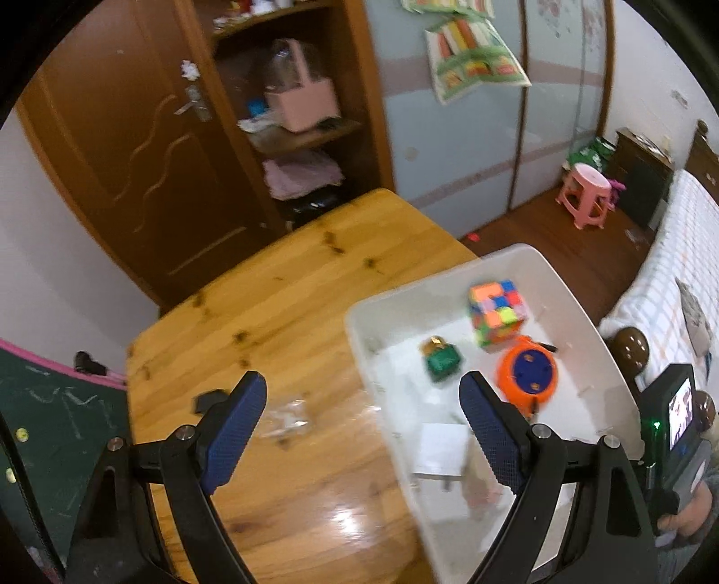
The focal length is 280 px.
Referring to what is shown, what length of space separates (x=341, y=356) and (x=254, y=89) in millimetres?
1198

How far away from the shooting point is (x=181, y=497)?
44mm

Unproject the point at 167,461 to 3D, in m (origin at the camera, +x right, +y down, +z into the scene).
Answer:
(-0.054, 0.046, 0.054)

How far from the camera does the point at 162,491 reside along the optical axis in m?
0.269

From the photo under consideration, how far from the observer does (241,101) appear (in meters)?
0.892

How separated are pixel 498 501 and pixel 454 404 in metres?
0.134

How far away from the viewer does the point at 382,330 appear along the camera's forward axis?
33.0cm

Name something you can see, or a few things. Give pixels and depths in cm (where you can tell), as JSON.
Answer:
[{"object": "clear packet", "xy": [287, 415]}, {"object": "bench", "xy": [278, 287], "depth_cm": 44.9}]

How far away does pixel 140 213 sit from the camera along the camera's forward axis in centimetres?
98.3

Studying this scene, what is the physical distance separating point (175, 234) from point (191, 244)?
112 mm

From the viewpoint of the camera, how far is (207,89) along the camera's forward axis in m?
0.777

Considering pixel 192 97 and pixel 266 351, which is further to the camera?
pixel 192 97

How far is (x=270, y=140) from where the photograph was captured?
2.544ft

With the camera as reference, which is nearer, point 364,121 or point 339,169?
point 364,121

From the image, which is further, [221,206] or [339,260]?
[221,206]

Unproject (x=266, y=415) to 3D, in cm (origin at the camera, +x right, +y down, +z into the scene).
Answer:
(-12.4, 15.1, 32.6)

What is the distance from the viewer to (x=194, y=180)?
1052 mm

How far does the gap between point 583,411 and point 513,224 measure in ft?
4.445
